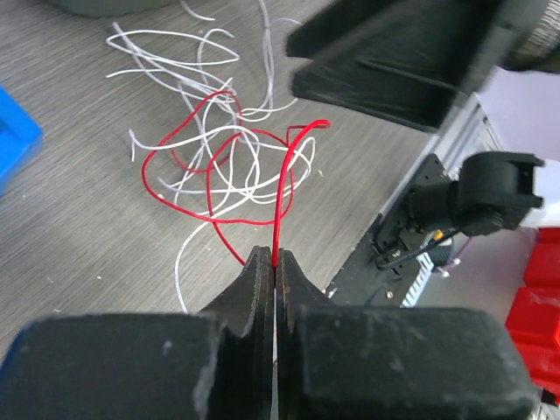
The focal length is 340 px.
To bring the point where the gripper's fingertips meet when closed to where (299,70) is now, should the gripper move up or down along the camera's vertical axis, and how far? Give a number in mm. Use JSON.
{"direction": "up", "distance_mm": 88}

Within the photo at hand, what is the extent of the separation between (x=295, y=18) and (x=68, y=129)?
288mm

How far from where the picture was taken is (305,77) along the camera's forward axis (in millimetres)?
169

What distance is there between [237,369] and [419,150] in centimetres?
52.2

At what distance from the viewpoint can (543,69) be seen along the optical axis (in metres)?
0.190

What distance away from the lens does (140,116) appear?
0.968ft

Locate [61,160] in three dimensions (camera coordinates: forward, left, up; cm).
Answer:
(25.8, 16.6, 3.9)

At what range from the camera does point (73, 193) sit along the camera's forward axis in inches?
10.24

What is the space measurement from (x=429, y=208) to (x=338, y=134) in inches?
5.96

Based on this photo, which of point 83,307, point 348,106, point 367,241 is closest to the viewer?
point 348,106

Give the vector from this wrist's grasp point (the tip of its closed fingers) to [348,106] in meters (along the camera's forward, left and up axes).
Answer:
(0.028, -0.038, 0.073)

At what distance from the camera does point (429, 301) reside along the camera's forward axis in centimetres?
48.0

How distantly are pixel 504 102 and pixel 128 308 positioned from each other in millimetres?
682

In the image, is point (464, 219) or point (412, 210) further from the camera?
point (412, 210)

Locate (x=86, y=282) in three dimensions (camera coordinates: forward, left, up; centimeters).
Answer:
(25.7, 14.7, -5.3)

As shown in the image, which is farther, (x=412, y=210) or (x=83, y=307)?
(x=412, y=210)

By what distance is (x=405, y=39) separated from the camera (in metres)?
0.155

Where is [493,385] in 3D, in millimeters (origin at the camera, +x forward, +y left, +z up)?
(30, -19, -15)

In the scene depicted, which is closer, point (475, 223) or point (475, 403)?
point (475, 403)

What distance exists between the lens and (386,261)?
0.432 m

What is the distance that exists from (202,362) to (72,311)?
269 millimetres

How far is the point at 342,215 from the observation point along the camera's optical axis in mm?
411

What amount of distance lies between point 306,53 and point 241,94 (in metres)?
0.142

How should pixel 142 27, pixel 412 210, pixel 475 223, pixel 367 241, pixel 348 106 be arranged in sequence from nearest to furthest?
1. pixel 348 106
2. pixel 142 27
3. pixel 475 223
4. pixel 367 241
5. pixel 412 210

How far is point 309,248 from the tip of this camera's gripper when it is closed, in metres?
0.232

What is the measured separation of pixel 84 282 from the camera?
0.841 ft

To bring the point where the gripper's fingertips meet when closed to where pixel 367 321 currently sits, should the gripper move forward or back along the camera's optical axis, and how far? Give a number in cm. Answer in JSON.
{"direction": "back", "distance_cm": 11.6}
